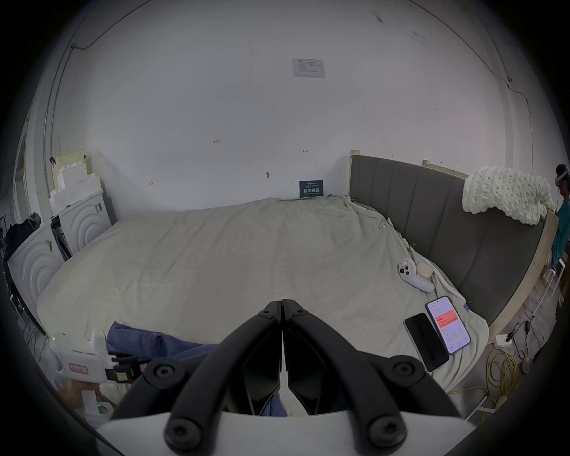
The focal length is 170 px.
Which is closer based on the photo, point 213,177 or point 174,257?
point 174,257

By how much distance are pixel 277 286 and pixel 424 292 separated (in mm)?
428

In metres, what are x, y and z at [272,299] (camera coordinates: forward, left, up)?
(0.411, 0.035, -0.183)

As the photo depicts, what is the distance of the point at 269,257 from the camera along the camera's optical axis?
562 mm

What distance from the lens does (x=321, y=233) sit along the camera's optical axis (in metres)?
0.673

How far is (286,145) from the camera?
106.8cm

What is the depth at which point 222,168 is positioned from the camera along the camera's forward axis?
3.596 ft

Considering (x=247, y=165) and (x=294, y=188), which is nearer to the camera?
(x=247, y=165)

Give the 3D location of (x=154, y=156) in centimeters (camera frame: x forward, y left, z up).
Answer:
(97.9, 102.2, 56.1)

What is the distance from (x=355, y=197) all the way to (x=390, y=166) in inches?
15.47

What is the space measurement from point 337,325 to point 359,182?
86.8 cm

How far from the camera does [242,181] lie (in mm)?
1150

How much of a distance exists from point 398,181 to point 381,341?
1.979 ft

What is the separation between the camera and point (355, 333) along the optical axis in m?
0.302

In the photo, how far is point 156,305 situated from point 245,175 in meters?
0.978

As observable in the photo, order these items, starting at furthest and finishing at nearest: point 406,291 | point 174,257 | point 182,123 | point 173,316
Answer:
1. point 182,123
2. point 174,257
3. point 406,291
4. point 173,316

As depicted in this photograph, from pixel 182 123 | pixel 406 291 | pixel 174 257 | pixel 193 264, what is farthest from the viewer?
pixel 182 123

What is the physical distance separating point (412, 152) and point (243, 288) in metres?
1.635

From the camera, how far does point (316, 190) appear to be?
122.3 centimetres

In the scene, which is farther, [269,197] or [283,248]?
[269,197]

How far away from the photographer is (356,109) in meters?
0.965

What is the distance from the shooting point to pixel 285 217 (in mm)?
851

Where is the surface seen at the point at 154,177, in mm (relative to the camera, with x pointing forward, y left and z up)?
(1051, 1056, 406)
